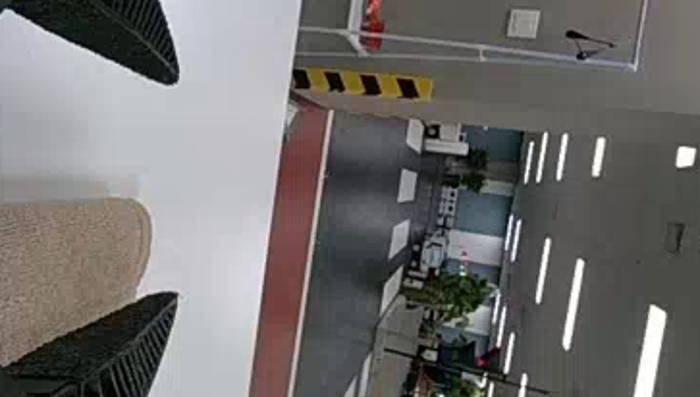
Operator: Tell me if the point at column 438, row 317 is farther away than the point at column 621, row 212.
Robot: yep
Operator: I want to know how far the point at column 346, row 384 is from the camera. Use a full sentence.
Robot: Seen from the camera, the point at column 346, row 384 lies at a depth of 5.09 m.
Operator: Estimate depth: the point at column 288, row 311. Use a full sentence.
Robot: In this image, the depth of the point at column 288, row 311 is roughly 3.01 m.
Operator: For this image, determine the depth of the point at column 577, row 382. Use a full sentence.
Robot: The estimated depth of the point at column 577, row 382 from the camera is 5.27 m.
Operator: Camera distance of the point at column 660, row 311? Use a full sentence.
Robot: The point at column 660, row 311 sits 3.39 m from the camera.
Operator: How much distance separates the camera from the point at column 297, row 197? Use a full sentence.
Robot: Relative to the camera, the point at column 297, row 197 sits at a depth of 2.84 m.
